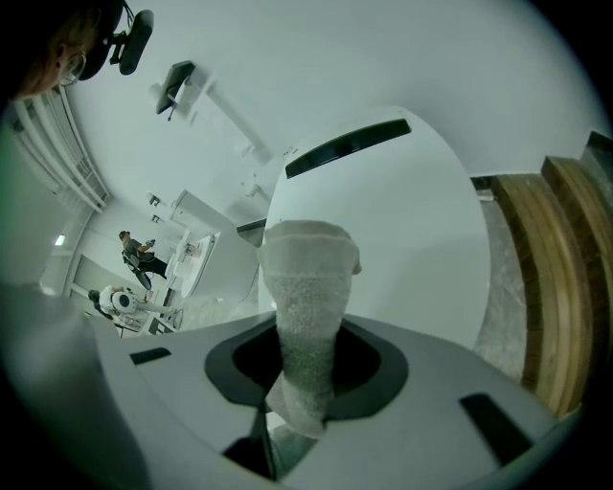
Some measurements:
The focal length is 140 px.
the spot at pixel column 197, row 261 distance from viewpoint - 77.7 centimetres.
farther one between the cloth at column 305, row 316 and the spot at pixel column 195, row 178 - The spot at pixel column 195, row 178.
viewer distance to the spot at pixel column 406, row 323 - 13.4 centimetres.
